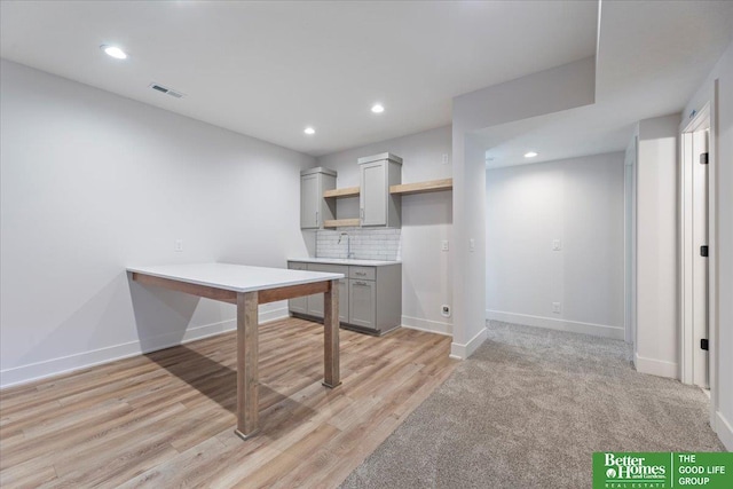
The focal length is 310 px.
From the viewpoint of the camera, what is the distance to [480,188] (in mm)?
3473

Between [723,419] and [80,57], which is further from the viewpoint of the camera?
[80,57]

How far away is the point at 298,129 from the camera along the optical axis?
13.2 ft

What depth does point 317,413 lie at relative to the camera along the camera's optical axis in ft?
6.86

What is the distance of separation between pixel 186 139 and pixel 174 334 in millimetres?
2224

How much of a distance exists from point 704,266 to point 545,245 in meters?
1.70

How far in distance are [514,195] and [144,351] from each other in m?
4.80

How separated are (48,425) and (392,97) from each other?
143 inches

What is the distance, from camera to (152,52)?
2.38m

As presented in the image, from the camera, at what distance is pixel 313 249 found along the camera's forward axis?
5230 millimetres

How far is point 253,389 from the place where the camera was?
1.89 metres

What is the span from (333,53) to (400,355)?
108 inches

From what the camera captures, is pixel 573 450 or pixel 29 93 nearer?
pixel 573 450

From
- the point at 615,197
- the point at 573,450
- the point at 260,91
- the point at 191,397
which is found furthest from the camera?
the point at 615,197

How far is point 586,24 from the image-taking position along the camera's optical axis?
2018 mm

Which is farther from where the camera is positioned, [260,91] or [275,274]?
[260,91]

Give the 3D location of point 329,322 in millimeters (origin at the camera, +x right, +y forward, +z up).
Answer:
(-292, 2461, -612)

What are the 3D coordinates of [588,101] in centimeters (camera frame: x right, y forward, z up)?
(171, 241, 110)

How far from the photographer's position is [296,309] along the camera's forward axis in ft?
15.0

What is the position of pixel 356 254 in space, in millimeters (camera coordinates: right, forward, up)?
(-146, 4707, -155)

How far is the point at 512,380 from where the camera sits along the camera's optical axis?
8.43 ft

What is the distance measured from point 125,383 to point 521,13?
3953mm

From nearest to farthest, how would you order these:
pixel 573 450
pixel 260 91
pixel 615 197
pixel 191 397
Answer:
pixel 573 450 → pixel 191 397 → pixel 260 91 → pixel 615 197
